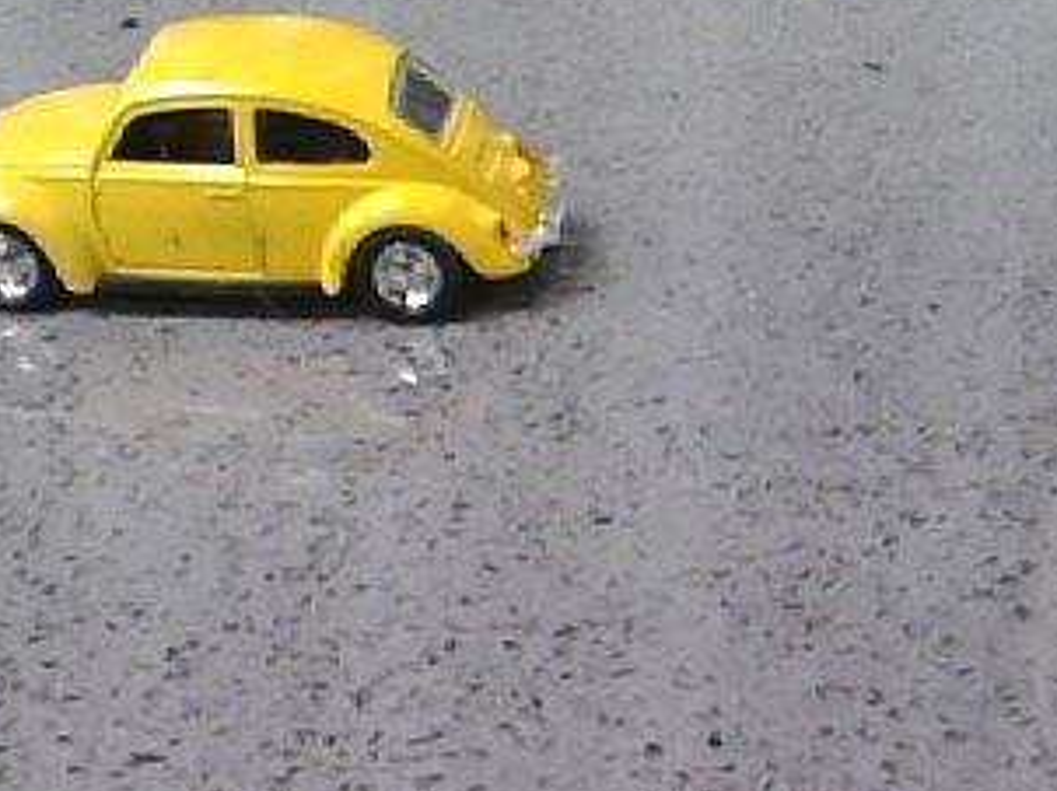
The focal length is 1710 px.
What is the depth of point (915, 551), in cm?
23.7
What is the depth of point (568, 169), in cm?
34.7
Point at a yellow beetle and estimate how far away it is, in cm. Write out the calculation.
Pixel: (267, 148)
Edges: (240, 283), (249, 17)
Size in pixels = sqrt((249 - 240)^2 + (283 - 17)^2) = 266 px
Physical size: about 4.6 cm
Distance from the camera = focal length * physical size / size in pixels = 1710 * 4.6 / 266 = 29.6 cm
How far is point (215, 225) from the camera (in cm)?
29.0
